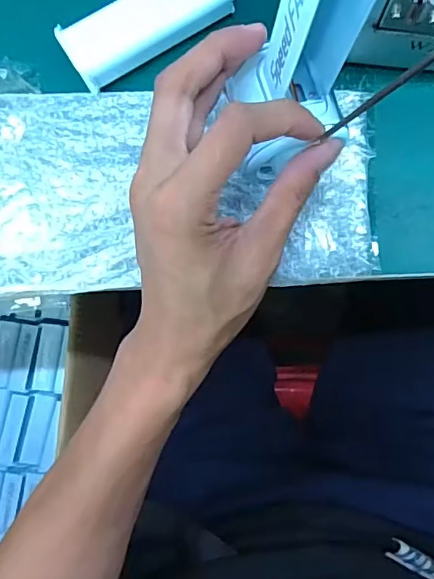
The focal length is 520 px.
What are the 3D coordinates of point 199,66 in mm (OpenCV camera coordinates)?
(-8, -103, 238)

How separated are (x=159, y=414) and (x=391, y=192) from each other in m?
0.185

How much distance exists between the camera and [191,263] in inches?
9.36

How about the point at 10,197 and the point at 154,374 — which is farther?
the point at 10,197

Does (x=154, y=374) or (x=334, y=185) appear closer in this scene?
(x=154, y=374)

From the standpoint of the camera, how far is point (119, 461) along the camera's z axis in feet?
0.937

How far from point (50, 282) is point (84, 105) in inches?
4.24

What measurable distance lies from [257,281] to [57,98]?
175 millimetres

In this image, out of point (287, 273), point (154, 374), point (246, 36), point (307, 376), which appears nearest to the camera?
point (246, 36)

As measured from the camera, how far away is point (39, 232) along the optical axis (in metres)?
0.314

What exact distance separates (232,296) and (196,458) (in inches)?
9.81

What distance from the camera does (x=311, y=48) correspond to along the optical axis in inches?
9.69

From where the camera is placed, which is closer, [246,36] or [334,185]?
[246,36]

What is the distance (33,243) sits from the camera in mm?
314

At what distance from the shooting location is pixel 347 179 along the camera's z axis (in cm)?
30.8

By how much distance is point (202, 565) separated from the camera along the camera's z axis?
1.295ft

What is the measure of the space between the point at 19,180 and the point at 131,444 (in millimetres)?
165

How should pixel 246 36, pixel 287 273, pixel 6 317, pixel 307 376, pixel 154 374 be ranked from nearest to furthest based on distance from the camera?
1. pixel 246 36
2. pixel 154 374
3. pixel 287 273
4. pixel 307 376
5. pixel 6 317

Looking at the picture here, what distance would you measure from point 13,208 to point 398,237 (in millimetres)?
228

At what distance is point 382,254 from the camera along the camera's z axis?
12.04 inches

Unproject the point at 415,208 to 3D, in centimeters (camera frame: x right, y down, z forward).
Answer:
(12.1, -4.9, 30.7)

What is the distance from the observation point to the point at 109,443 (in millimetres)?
286

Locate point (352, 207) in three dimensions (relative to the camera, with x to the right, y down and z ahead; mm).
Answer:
(81, -50, 307)
